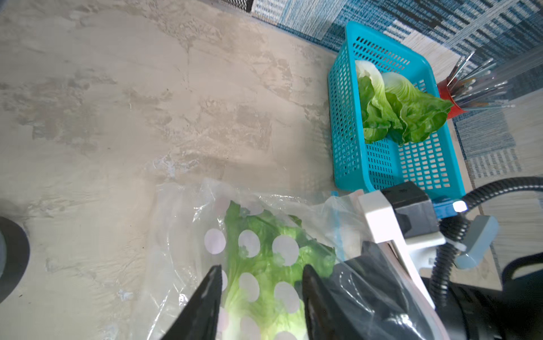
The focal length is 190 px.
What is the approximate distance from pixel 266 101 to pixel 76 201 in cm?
33.3

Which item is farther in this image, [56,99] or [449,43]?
[449,43]

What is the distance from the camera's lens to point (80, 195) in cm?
24.7

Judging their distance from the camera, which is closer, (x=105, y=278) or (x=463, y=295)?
(x=463, y=295)

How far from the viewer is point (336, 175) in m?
0.385

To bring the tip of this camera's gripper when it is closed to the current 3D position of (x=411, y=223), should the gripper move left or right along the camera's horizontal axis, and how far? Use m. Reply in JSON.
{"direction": "right", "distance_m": 0.113}

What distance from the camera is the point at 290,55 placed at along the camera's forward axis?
1.486 feet

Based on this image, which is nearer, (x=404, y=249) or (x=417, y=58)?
(x=404, y=249)

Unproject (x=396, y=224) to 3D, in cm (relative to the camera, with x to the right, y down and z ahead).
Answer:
(10.1, 4.2, 14.3)

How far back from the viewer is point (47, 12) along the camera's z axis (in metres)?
0.289

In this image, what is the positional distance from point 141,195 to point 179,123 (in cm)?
11.9

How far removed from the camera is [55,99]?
0.865 ft

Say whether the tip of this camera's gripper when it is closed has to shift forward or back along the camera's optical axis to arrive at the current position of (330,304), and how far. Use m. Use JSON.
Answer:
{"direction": "back", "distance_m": 0.026}

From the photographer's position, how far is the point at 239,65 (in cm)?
39.3

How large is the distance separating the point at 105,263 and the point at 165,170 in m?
0.128

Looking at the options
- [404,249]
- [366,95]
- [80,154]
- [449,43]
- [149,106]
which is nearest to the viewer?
[404,249]

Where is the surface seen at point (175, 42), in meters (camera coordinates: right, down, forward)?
(-0.162, -0.211, 0.353)

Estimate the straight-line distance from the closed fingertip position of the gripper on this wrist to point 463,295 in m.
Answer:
0.192

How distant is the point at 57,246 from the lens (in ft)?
0.744

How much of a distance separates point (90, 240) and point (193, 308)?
260 mm

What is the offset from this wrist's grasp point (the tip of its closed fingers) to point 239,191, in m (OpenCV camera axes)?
(-0.039, -0.009, 0.225)

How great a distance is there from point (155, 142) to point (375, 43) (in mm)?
492

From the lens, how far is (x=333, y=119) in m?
0.423

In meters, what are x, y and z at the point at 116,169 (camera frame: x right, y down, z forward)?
(-0.206, 0.006, 0.268)

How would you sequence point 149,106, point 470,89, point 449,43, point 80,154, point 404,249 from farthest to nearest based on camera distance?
point 449,43
point 470,89
point 149,106
point 80,154
point 404,249

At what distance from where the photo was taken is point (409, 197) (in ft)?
0.492

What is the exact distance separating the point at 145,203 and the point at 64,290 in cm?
11.7
